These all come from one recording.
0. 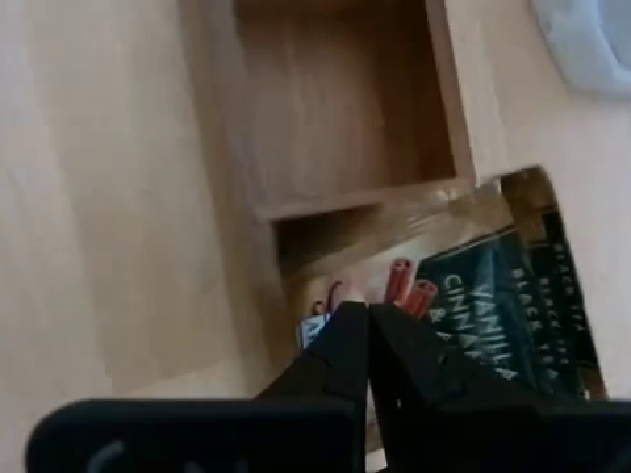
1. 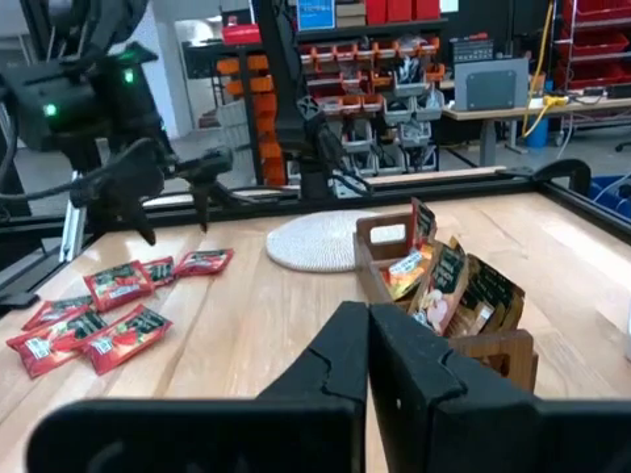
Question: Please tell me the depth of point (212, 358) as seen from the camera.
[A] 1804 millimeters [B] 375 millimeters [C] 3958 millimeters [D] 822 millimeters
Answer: B

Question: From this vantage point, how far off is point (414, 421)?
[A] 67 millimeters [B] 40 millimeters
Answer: A

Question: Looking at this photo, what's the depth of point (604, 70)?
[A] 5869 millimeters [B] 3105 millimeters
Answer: B

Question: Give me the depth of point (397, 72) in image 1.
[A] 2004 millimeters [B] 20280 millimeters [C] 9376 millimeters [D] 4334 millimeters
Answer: A

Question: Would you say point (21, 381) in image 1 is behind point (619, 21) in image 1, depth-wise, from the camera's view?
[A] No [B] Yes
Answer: A

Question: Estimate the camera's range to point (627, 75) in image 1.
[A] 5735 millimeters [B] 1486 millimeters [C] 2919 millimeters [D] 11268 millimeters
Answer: C

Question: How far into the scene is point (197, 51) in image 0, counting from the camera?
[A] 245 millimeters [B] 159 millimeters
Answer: B

